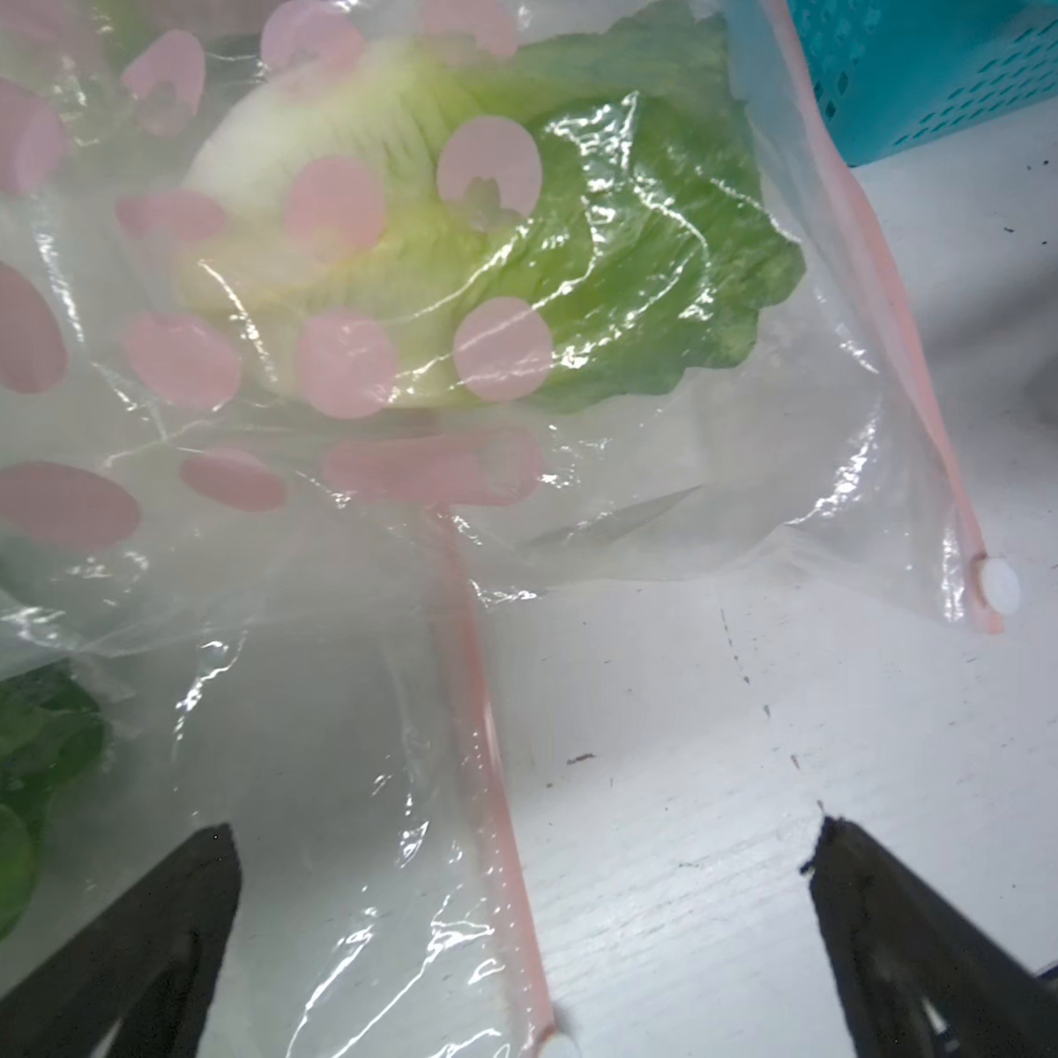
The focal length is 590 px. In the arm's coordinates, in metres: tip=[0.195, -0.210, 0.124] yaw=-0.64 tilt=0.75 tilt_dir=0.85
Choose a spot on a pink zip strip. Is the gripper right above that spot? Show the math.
Pink zip strip: at (498, 825)
Where the gripper would land: (503, 775)
Gap right in the image ≈ -0.001 m
Gap up in the image ≈ -0.015 m
Image right, in the arm's axes = (cos(yaw), sin(yaw)) = (cos(-0.64), sin(-0.64)) = (0.802, -0.597)
Image up, in the arm's axes = (-sin(yaw), cos(yaw)) = (0.597, 0.802)
Move = gap right * image right + gap up * image up = -0.001 * (0.802, -0.597) + (-0.015) * (0.597, 0.802) = (-0.010, -0.011) m
New position = tip + move = (0.195, -0.210) + (-0.010, -0.011) = (0.185, -0.221) m
Distance to move = sqrt((-0.010)^2 + (-0.011)^2) = 0.015 m
Lined up (within 0.02 m)? 0.015 < 0.02, so yes
